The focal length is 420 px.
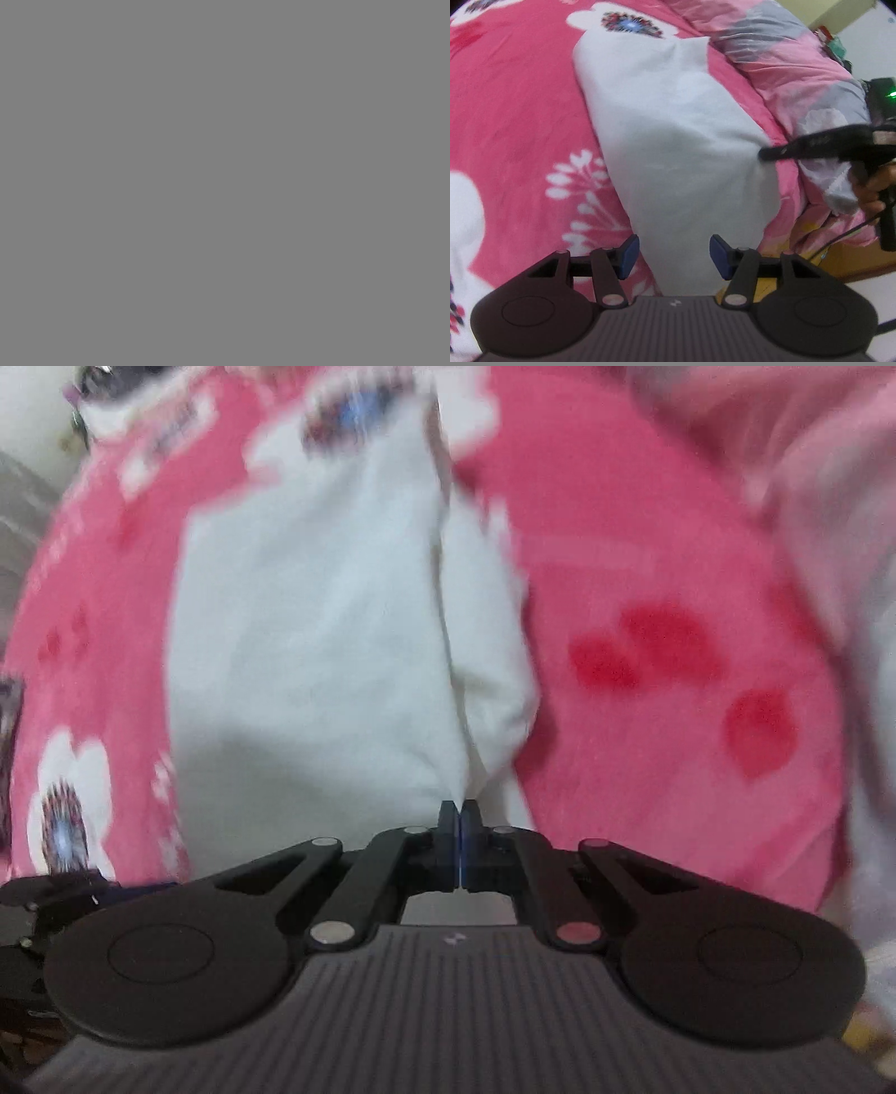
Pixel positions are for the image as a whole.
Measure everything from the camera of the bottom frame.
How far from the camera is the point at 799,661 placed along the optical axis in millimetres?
153

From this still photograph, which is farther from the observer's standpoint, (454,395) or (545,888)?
(454,395)

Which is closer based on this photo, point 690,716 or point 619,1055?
point 619,1055

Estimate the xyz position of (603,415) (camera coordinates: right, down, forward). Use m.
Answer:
(0.106, -0.227, 0.221)

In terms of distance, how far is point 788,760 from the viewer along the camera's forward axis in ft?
0.48

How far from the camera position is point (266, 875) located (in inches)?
2.92

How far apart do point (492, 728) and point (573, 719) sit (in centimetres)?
4.0

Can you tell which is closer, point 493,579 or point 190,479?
point 493,579

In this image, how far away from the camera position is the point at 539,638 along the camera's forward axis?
0.19 meters

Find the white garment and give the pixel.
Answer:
(313,657)

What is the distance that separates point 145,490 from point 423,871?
0.63 metres

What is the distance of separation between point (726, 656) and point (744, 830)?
0.263 feet

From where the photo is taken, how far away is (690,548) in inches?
7.18

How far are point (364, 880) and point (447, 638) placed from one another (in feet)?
0.40

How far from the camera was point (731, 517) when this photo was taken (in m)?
0.18

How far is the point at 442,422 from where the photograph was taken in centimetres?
25.5

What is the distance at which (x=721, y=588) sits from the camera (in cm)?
17.3

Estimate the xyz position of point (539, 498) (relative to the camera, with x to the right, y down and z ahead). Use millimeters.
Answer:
(48, -137, 213)
